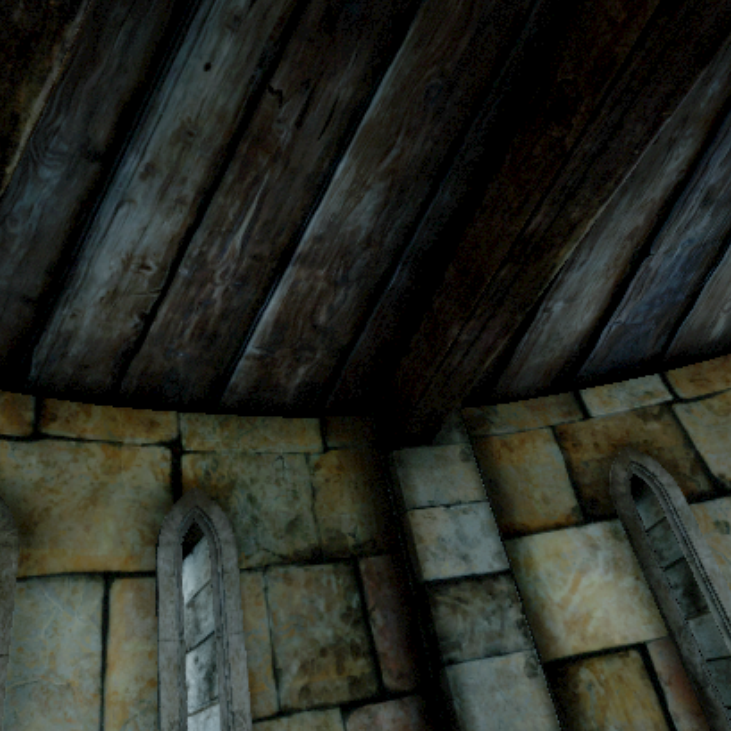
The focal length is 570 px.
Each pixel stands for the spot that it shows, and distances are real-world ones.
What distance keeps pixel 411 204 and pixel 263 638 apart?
1.95 meters

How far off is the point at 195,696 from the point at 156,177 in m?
2.29

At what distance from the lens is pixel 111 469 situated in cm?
258

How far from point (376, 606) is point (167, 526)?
1.08 metres

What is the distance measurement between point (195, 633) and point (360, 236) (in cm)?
202

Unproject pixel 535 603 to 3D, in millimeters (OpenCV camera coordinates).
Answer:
(873, 1239, 2958)

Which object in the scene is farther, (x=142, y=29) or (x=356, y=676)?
(x=356, y=676)

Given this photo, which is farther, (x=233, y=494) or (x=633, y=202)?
(x=233, y=494)

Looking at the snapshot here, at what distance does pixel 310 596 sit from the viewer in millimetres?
2686

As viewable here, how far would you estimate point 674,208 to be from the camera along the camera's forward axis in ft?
7.81

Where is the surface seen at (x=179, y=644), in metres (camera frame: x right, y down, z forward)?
(-0.78, 1.17, 2.30)

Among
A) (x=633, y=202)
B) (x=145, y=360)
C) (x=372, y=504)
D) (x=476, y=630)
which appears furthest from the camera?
(x=372, y=504)

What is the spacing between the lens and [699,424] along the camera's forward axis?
3480 mm

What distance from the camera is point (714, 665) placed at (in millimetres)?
3036

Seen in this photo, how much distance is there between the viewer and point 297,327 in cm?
253

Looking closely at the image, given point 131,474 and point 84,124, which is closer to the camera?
point 84,124

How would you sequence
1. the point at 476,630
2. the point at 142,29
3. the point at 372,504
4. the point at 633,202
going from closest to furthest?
the point at 142,29 < the point at 633,202 < the point at 476,630 < the point at 372,504

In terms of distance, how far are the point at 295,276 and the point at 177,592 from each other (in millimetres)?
1454

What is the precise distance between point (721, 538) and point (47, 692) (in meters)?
3.30

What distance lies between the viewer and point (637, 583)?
305 cm

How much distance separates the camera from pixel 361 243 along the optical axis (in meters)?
2.18

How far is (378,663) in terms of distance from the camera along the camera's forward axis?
2.62 m

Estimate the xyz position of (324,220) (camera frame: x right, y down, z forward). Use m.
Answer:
(-0.15, -0.51, 2.04)
